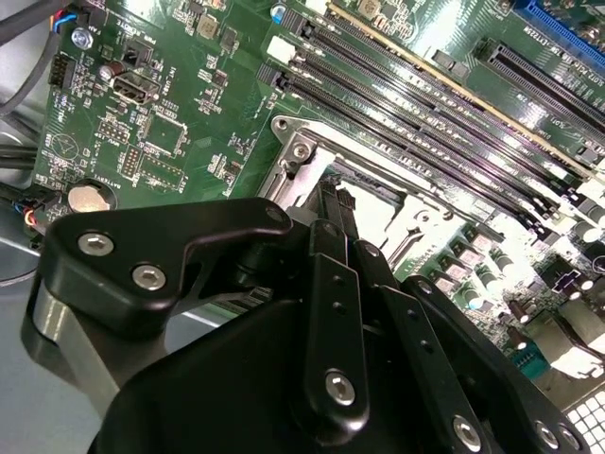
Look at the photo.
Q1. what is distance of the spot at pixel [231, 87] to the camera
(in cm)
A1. Around 16.0cm

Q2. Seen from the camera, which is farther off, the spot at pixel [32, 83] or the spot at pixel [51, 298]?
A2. The spot at pixel [32, 83]

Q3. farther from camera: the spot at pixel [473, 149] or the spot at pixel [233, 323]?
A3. The spot at pixel [473, 149]

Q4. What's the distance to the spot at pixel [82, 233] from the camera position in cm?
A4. Around 7.3cm

